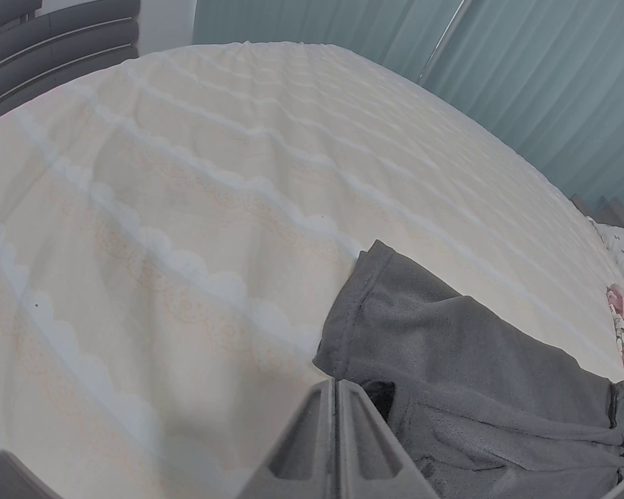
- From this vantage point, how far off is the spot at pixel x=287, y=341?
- 4.7 inches
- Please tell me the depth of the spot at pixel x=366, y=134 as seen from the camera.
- 12.3 inches
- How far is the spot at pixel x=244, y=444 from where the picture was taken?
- 3.2 inches
